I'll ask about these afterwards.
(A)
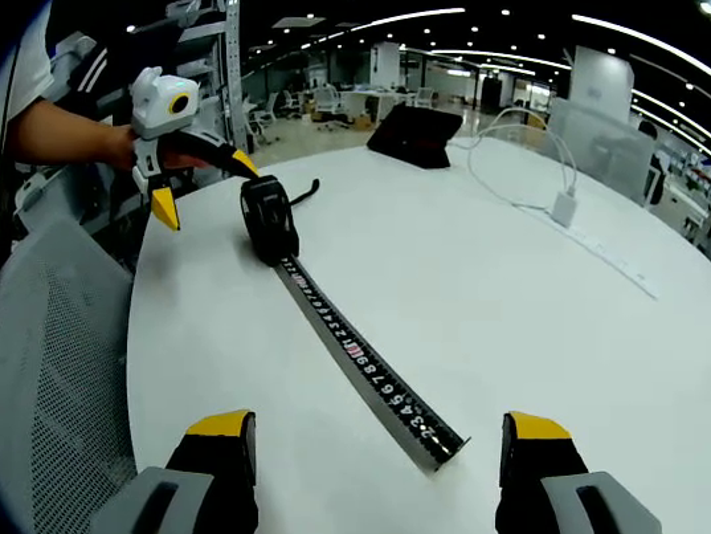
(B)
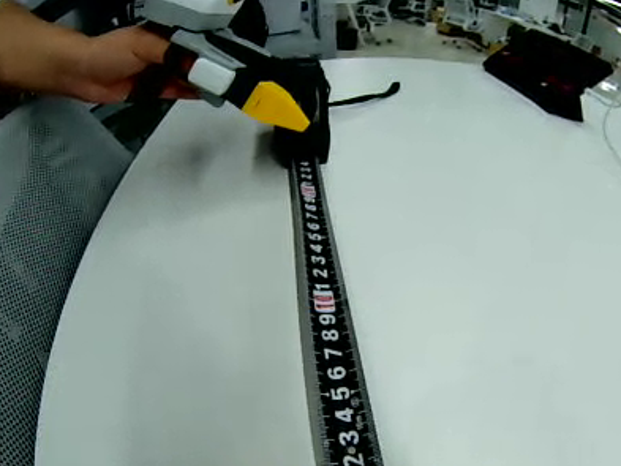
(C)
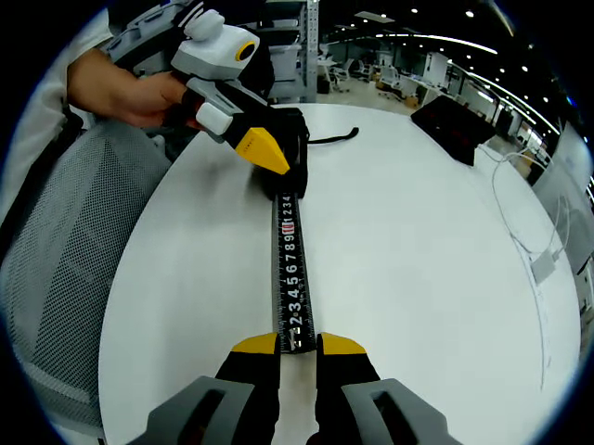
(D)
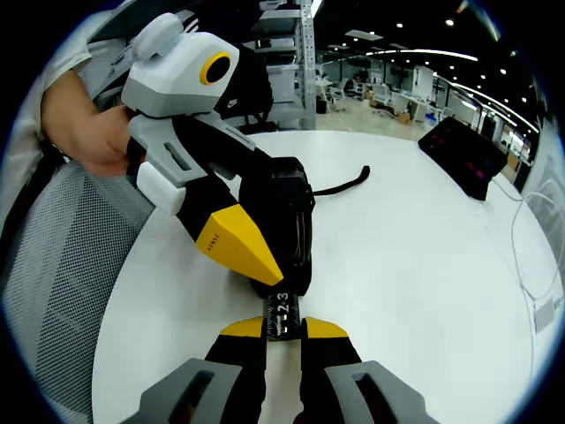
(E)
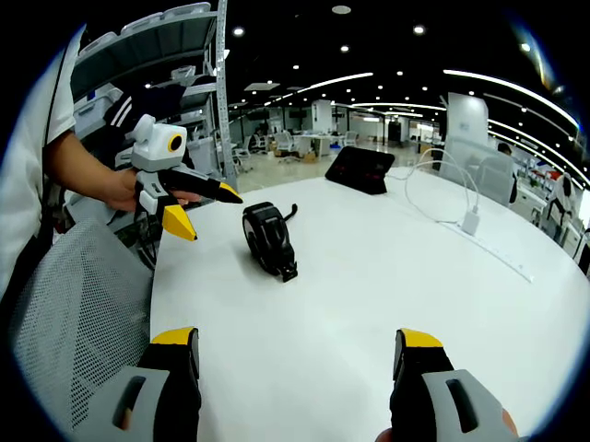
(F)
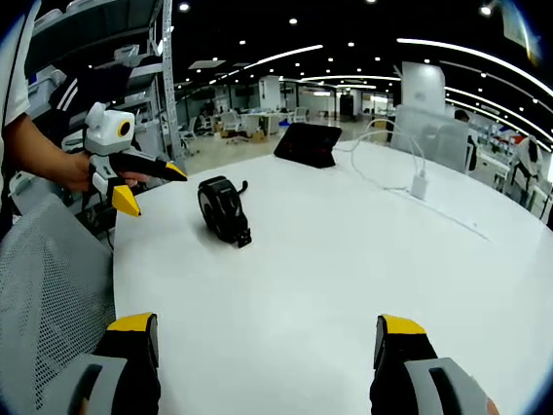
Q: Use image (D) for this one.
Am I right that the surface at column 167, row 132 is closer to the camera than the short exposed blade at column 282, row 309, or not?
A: Yep.
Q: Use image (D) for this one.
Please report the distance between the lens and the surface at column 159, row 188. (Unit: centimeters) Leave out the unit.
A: 7.5
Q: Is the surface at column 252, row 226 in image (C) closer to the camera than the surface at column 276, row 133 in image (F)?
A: Yep.
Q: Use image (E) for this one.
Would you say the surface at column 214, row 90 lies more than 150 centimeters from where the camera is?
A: Nope.
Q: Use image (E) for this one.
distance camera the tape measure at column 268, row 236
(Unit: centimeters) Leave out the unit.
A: 24.6
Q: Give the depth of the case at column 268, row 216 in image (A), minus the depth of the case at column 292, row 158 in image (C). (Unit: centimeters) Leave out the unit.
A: 9.5
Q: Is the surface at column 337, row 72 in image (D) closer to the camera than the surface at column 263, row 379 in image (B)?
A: Nope.
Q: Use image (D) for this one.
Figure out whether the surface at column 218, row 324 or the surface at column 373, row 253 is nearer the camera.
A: surface at column 218, row 324
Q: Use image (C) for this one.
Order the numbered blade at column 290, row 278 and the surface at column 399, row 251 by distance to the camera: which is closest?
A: numbered blade at column 290, row 278
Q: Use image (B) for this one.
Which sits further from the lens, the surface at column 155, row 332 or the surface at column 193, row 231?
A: surface at column 193, row 231
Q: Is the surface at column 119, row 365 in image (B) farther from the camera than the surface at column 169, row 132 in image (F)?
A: Nope.
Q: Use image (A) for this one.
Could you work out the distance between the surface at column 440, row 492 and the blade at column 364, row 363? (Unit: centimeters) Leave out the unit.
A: 10.3
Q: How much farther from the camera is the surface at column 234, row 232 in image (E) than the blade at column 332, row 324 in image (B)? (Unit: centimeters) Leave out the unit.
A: 21.1
